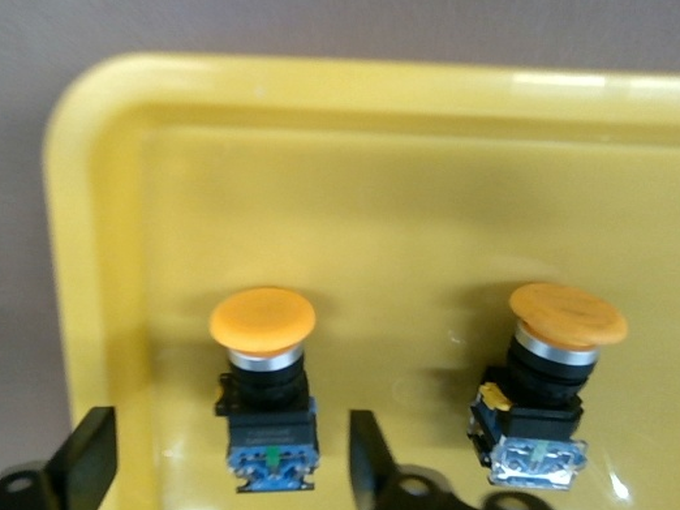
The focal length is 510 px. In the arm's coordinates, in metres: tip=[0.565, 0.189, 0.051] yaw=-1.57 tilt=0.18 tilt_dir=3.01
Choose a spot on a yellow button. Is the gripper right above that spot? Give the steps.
Yellow button: at (259, 322)
Spot straight below the gripper: (242, 387)
Gap right in the picture ≈ 0.007 m
Gap up in the picture ≈ 0.026 m
Picture right, in the arm's axes = (cos(yaw), sin(yaw)) = (cos(-1.57), sin(-1.57)) = (0.001, -1.000)
Picture up, in the arm's axes = (-sin(yaw), cos(yaw)) = (1.000, 0.001)
Move = gap right × picture right + gap up × picture up = 0.007 × (0.001, -1.000) + 0.026 × (1.000, 0.001) = (0.026, -0.007) m
Target = tip + move = (0.565, 0.189) + (0.026, -0.007) = (0.591, 0.182) m
Distance to move = √(0.026² + (-0.007)²) = 0.027 m
Lined up (within 0.02 m)? 0.027 ≥ 0.02, so no
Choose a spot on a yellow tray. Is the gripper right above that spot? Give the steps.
Yellow tray: at (401, 193)
Spot straight below the gripper: (242, 387)
Gap right in the picture ≈ 0.061 m
Gap up in the picture ≈ 0.068 m
Picture right, in the arm's axes = (cos(yaw), sin(yaw)) = (cos(-1.57), sin(-1.57)) = (0.001, -1.000)
Picture up, in the arm's axes = (-sin(yaw), cos(yaw)) = (1.000, 0.001)
Move = gap right × picture right + gap up × picture up = 0.061 × (0.001, -1.000) + 0.068 × (1.000, 0.001) = (0.068, -0.061) m
Target = tip + move = (0.565, 0.189) + (0.068, -0.061) = (0.633, 0.128) m
Distance to move = √(0.068² + (-0.061)²) = 0.091 m
Lined up (within 0.02 m)? 0.091 ≥ 0.02, so no
